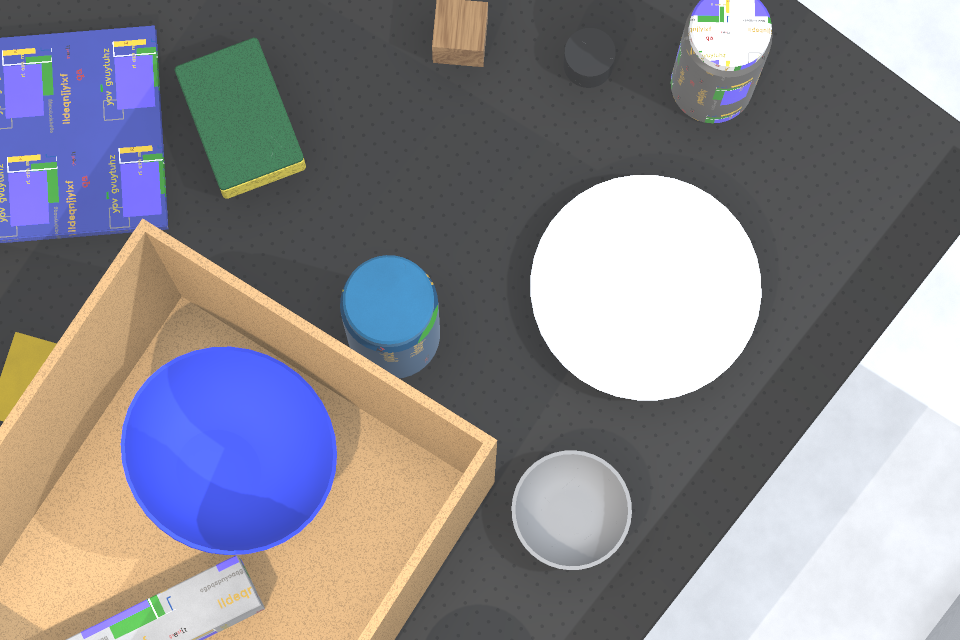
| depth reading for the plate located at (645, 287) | 1.90m |
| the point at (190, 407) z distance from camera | 1.85m |
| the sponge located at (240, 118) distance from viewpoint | 1.89m |
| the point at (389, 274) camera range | 1.76m |
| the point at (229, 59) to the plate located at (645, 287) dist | 0.38m |
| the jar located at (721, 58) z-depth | 1.78m |
